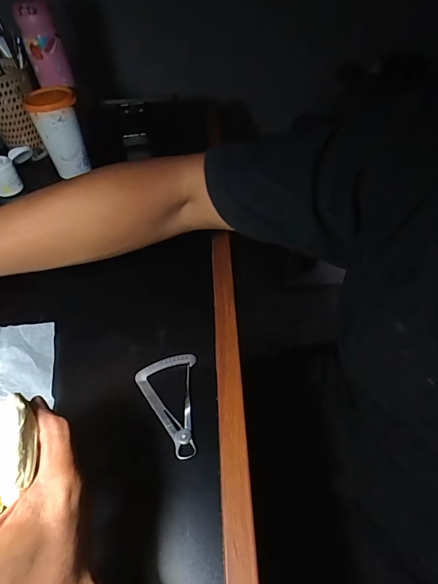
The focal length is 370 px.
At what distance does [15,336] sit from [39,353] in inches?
1.41

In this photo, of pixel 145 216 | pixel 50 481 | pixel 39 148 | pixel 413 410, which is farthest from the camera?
pixel 39 148

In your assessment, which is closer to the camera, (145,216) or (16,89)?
(145,216)

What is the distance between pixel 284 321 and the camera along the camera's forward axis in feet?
3.74

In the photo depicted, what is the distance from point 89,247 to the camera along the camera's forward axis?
1.120ft

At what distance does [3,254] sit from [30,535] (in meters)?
0.22

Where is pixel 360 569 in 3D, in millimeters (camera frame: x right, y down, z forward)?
(182, 357, 475)

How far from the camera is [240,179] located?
321 mm

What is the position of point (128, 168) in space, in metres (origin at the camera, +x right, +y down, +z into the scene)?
(-0.083, -0.114, 0.340)

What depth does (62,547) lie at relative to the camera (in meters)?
0.19

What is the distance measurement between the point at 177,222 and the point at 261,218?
8.9 centimetres

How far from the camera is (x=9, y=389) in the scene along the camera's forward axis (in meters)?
0.36

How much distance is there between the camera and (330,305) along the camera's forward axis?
3.691ft

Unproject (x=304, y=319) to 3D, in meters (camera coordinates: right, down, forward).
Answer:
(0.264, 0.085, 1.143)

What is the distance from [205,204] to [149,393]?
19.2 centimetres

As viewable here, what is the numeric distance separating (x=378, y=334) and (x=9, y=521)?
288 millimetres

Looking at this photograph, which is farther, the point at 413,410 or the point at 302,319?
the point at 302,319

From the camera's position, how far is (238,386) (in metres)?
0.36

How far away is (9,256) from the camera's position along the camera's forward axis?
0.32 m

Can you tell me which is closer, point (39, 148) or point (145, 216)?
point (145, 216)

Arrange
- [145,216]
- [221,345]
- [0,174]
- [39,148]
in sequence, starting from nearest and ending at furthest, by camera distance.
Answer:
[145,216], [221,345], [0,174], [39,148]

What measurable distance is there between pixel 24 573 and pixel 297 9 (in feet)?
2.55

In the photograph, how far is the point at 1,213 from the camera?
30.6cm
